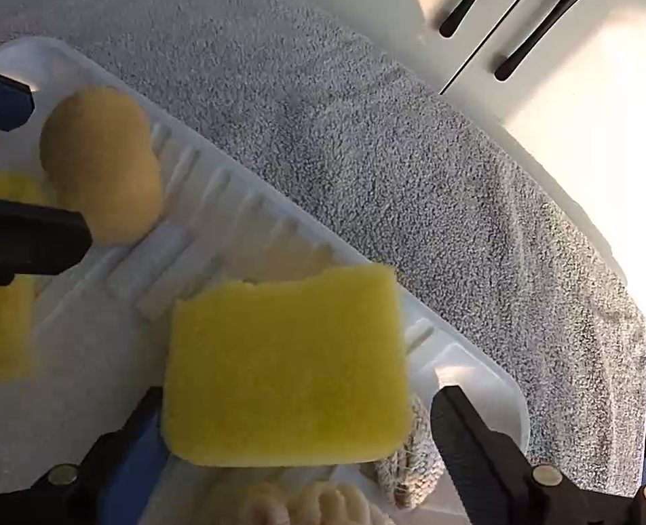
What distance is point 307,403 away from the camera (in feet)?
0.318

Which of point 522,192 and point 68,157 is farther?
point 522,192

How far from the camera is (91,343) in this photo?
119mm

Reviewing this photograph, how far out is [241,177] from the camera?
13.9cm

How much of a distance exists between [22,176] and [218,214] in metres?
0.072

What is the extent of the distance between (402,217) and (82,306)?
15.2cm

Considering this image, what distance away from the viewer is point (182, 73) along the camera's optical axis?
196mm

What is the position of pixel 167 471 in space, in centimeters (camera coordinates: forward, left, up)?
(11.0, 4.8, -6.4)

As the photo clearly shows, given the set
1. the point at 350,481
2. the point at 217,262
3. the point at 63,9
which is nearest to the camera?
the point at 350,481

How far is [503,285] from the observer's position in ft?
0.713

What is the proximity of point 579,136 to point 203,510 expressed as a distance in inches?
15.86

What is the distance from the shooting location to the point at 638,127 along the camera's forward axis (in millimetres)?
285

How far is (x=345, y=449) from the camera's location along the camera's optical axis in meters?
0.094

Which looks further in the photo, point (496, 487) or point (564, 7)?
point (564, 7)

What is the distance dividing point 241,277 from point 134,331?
45 mm

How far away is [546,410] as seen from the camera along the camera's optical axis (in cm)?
18.8

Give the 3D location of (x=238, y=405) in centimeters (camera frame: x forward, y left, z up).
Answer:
(9.7, 2.1, -3.5)

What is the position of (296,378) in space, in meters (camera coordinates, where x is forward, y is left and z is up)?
(0.100, 0.006, -0.029)

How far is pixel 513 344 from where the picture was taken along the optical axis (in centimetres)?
20.0

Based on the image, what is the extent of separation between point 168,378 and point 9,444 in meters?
0.061

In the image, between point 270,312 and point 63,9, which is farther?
point 63,9

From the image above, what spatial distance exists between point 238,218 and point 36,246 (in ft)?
0.251

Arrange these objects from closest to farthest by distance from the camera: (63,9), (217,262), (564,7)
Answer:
(217,262), (63,9), (564,7)
